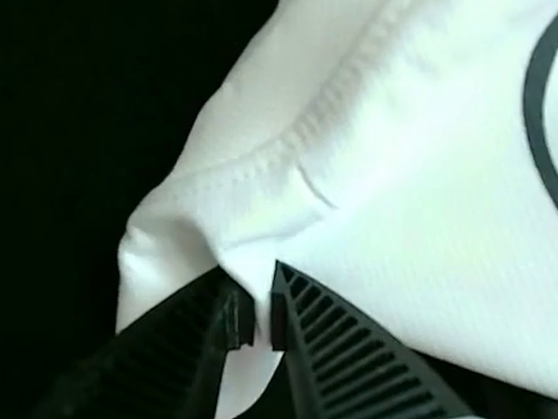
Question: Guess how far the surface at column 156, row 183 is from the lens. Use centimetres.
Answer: 15.5 centimetres

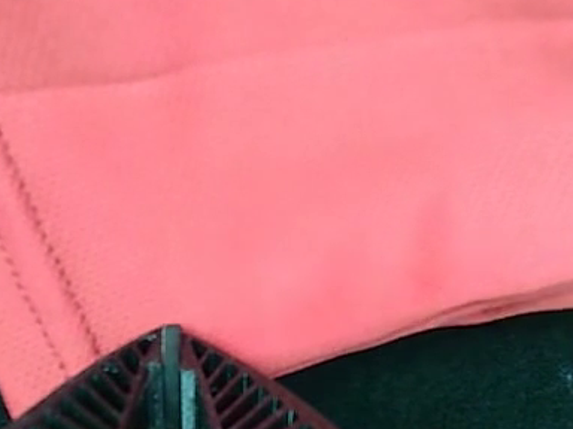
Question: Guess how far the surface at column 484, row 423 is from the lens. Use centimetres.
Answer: 17.3 centimetres

